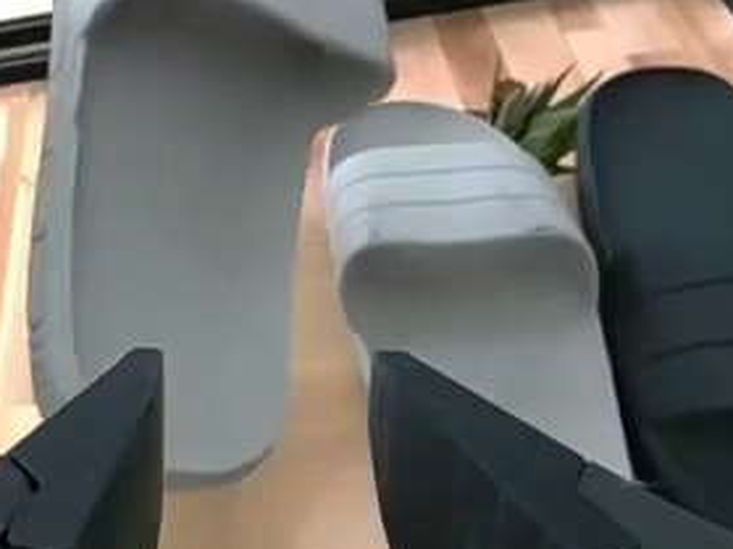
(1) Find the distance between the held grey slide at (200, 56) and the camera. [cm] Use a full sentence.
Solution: The held grey slide at (200, 56) is at a depth of 23.8 cm.
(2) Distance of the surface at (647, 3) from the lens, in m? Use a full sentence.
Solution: The z-distance from the camera to the surface at (647, 3) is 0.751 m.
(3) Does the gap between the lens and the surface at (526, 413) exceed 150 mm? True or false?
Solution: true
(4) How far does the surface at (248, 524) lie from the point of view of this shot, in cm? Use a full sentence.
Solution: The distance between the lens and the surface at (248, 524) is 33.6 cm.
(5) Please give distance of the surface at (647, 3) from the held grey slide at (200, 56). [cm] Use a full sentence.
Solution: Between the surface at (647, 3) and the held grey slide at (200, 56), the distance is 60.5 cm.
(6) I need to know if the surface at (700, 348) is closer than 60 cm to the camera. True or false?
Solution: true
